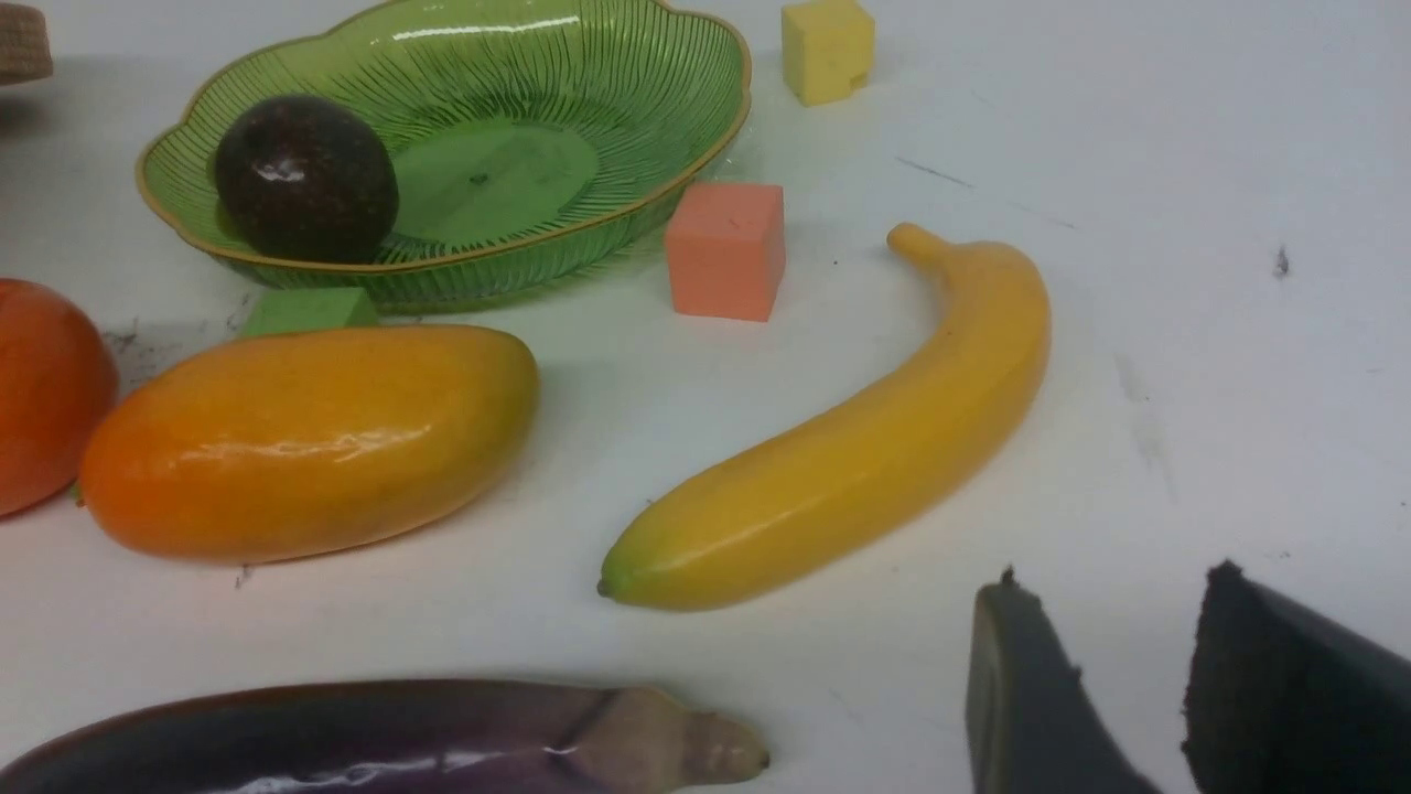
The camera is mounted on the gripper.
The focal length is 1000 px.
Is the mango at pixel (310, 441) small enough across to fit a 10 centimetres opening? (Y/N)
Y
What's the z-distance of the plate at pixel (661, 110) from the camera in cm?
About 45.4 centimetres
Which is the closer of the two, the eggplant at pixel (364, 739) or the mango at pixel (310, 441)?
The eggplant
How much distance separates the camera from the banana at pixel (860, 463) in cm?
About 26.2 centimetres
